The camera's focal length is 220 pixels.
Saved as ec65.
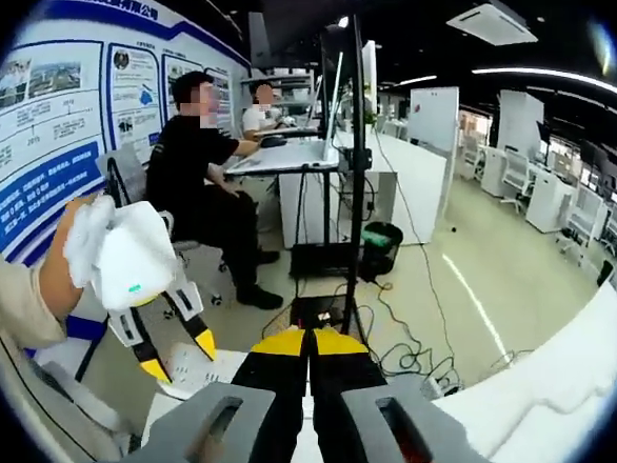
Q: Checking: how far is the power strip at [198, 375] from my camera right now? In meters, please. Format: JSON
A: {"result_m": 0.19}
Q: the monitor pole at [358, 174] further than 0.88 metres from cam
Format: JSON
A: {"result": false}
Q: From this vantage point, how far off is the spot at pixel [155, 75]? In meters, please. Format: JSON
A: {"result_m": 1.27}
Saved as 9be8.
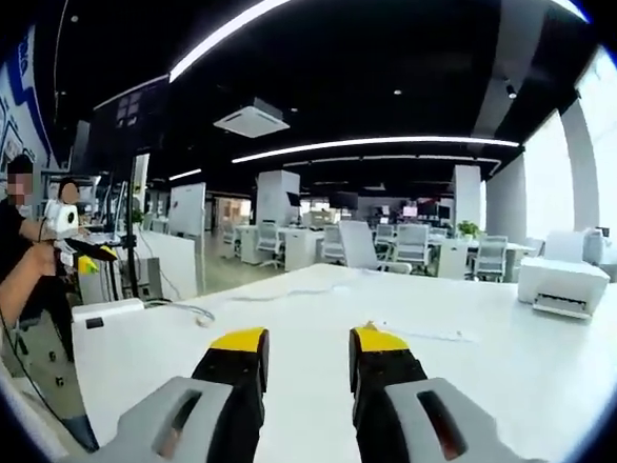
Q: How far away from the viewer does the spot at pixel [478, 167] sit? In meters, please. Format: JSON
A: {"result_m": 4.05}
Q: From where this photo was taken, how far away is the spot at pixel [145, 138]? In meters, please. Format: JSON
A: {"result_m": 0.68}
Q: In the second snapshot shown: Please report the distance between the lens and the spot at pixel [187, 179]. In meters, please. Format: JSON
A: {"result_m": 4.62}
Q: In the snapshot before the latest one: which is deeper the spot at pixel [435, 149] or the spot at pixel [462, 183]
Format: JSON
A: {"result": "spot at pixel [462, 183]"}
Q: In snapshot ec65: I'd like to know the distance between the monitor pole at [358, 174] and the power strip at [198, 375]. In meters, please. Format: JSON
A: {"result_m": 0.60}
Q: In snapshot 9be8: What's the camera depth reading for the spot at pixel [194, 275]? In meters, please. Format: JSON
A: {"result_m": 1.94}
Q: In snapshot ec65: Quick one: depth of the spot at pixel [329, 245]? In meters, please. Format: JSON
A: {"result_m": 1.52}
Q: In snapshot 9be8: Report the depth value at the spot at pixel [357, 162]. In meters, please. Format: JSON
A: {"result_m": 5.12}
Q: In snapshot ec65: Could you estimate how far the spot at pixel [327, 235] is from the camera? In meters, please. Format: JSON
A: {"result_m": 1.36}
